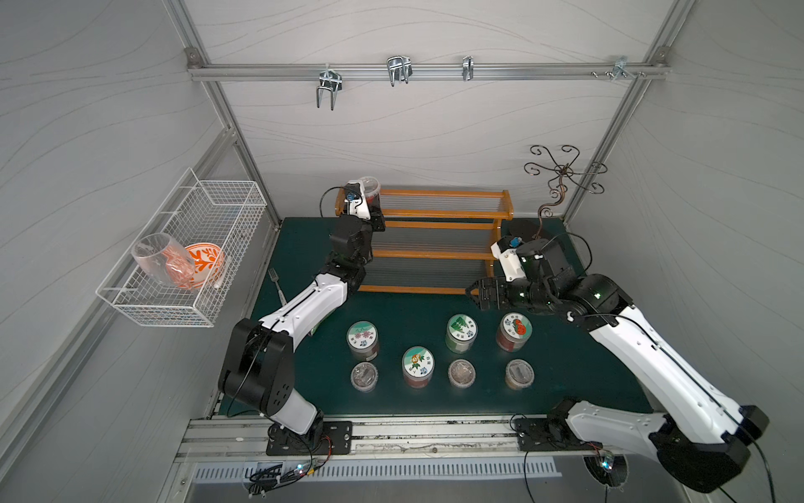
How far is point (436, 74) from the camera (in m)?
0.815
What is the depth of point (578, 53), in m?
0.836
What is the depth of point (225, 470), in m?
0.711
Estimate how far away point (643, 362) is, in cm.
42.5
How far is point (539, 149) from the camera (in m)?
0.980
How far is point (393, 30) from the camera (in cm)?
77.1
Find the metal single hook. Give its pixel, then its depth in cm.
(467, 70), 80.8 cm
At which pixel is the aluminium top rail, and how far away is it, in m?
(197, 71), 0.790 m
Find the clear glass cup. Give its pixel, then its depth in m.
(158, 254), 0.488 m
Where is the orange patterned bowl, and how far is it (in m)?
(209, 259), 0.692 m
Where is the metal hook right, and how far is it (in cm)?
(621, 68), 78.9 cm
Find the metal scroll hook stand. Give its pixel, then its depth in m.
(565, 173), 0.930 m
